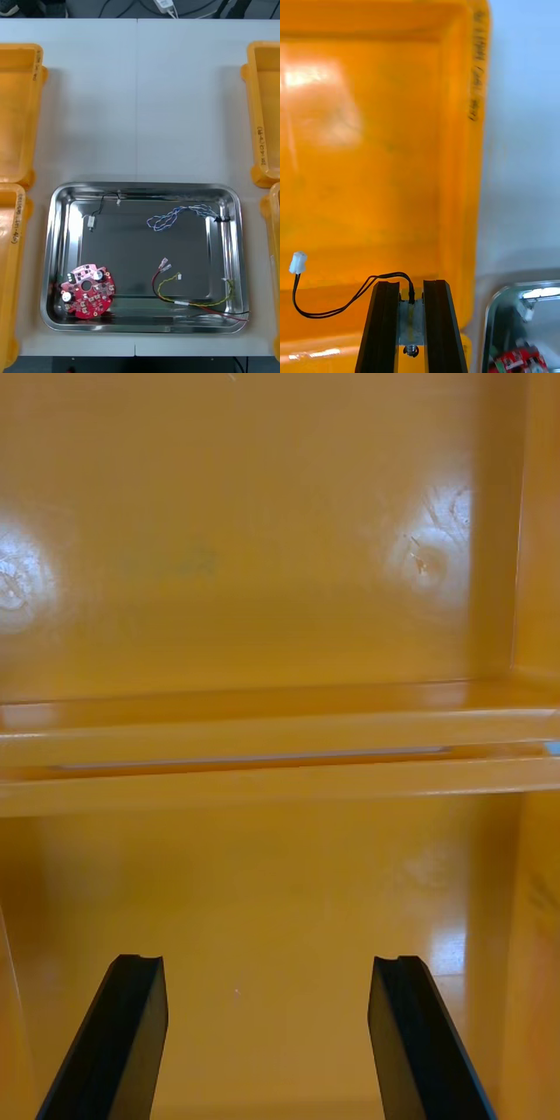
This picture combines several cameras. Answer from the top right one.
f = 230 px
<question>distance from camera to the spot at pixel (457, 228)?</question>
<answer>21.2 centimetres</answer>
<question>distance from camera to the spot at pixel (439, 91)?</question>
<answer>23.1 centimetres</answer>
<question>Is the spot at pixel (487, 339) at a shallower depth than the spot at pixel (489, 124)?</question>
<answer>no</answer>
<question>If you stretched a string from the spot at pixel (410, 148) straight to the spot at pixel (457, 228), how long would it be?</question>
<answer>9.6 centimetres</answer>
